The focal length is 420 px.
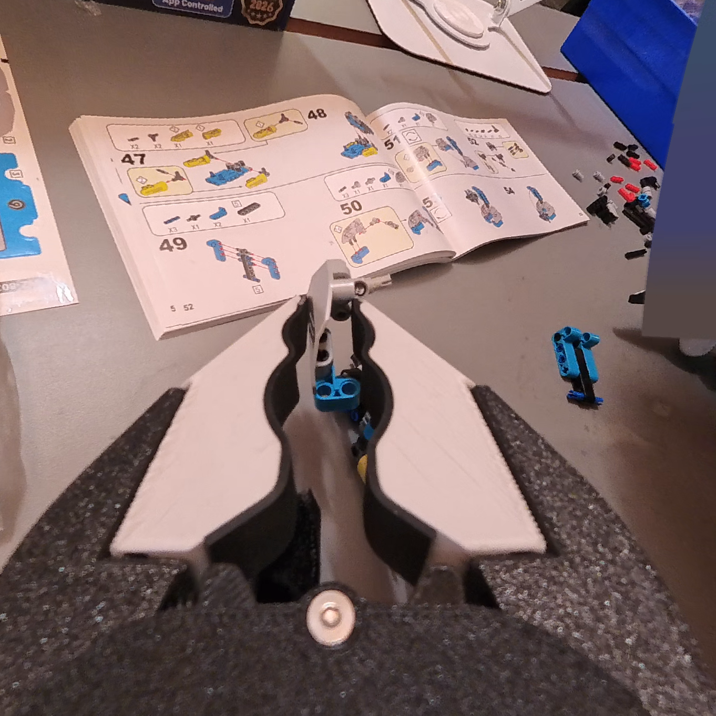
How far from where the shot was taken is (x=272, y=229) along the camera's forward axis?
22.1 cm

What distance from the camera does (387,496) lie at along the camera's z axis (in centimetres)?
7.2

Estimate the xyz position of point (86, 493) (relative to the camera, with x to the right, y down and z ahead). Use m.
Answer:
(-0.046, 0.022, 0.069)

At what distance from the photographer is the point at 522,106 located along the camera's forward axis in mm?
435

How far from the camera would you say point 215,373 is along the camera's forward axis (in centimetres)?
9.7

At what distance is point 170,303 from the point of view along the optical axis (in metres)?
0.181

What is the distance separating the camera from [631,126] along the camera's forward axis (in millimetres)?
524

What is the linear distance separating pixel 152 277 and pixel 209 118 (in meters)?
0.116

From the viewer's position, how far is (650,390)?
30.7 cm

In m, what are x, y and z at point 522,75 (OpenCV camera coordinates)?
(0.176, -0.309, 0.462)

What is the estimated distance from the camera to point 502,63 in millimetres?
455

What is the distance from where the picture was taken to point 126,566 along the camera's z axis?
6.0cm

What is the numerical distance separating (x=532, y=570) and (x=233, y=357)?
7.4cm

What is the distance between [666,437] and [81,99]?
0.402m

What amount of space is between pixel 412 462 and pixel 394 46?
42.9cm

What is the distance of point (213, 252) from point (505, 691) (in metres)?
0.196

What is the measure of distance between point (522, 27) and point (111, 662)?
2.360 ft

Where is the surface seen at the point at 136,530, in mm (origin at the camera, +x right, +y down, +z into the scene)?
(-35, 26, 65)
